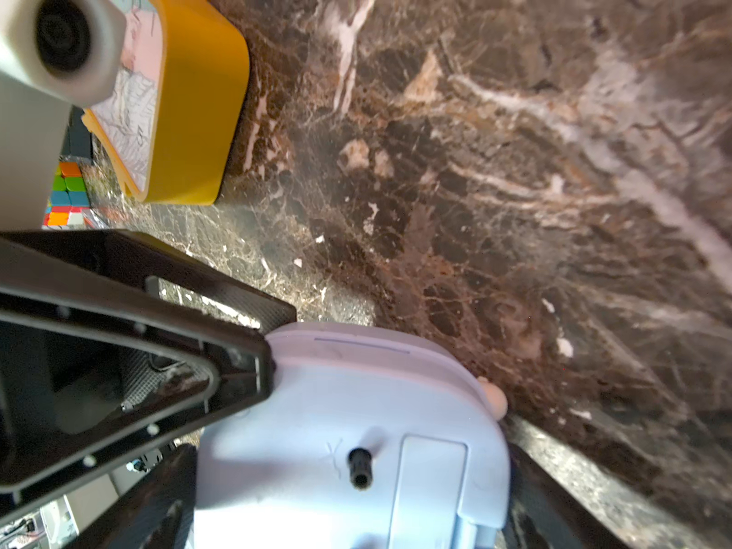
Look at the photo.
Does the camera see the shut compartment cover at column 430, row 480 at a greater distance than the yellow tray at column 198, row 94? True or false? False.
Does the camera see the black knob at column 359, row 468 at a greater distance than the surface at column 175, row 174? True or false? False.
Does the camera see the surface at column 504, row 346 at a greater distance than the alarm at column 325, row 408? True or false? True.
